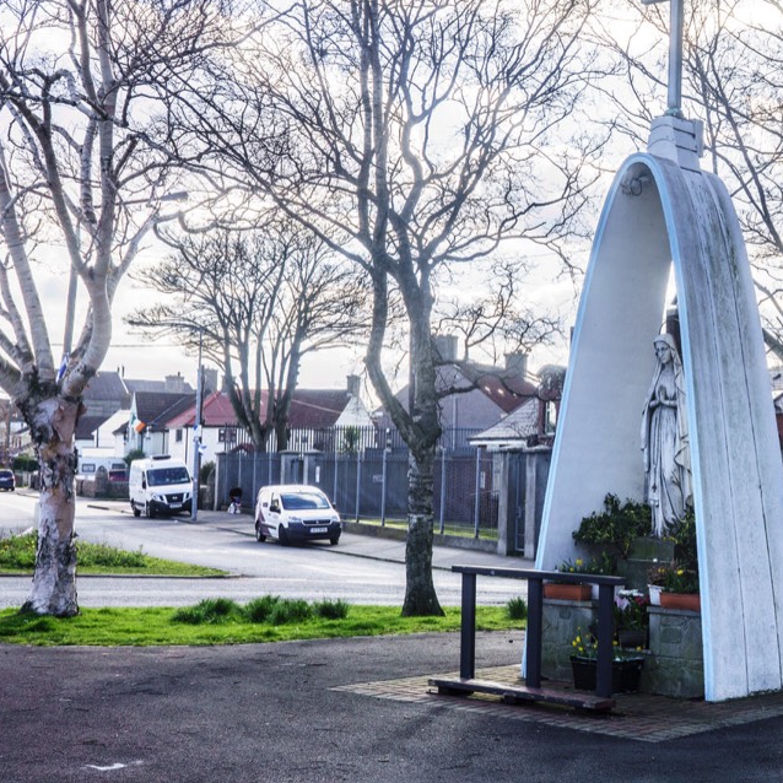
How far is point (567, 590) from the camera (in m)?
10.39
